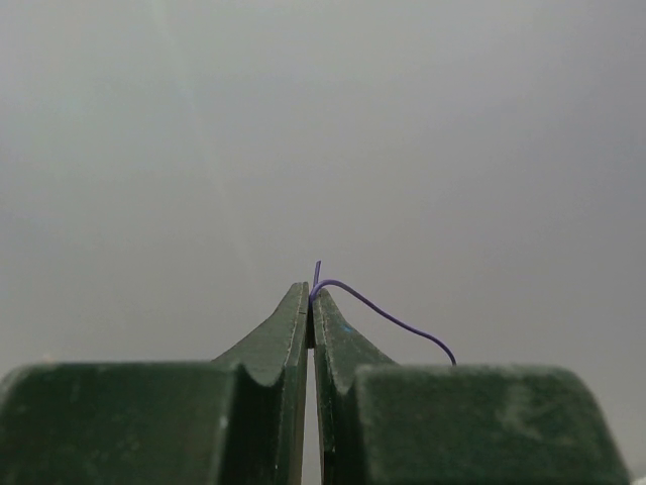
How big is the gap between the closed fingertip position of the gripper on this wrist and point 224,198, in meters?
0.381

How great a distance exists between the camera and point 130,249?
50.9 centimetres

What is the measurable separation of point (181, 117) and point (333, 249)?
0.252 meters

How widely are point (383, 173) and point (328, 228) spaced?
0.100 m

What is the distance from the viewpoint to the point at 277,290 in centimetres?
52.8

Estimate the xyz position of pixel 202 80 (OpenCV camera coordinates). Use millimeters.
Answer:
(-137, -202, 480)

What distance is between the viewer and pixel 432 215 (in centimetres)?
52.6

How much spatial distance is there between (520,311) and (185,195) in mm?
488

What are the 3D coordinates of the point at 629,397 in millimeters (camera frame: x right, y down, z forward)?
(481, 231, 599)

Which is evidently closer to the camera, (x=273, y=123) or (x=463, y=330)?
(x=273, y=123)

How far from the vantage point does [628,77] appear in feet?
1.690

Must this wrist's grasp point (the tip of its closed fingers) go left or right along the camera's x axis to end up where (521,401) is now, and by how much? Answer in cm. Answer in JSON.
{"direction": "right", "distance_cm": 1.8}

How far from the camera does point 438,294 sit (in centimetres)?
54.7

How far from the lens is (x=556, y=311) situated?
0.566m

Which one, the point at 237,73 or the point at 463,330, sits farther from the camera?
the point at 463,330

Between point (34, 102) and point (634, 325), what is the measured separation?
34.30 inches

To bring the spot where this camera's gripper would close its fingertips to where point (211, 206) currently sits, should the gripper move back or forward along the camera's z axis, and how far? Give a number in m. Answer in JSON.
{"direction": "forward", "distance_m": 0.355}

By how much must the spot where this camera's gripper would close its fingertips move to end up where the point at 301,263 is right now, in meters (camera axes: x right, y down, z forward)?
(-0.017, 0.004, 0.376)

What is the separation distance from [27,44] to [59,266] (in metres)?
0.269

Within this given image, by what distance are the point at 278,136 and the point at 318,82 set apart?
8.3cm

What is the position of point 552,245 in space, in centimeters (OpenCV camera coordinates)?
(33.1, -0.2, 54.7)

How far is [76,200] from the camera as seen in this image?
49.6cm

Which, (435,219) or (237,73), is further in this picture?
(435,219)

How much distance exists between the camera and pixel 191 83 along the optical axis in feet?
1.575

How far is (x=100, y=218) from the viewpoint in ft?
1.643
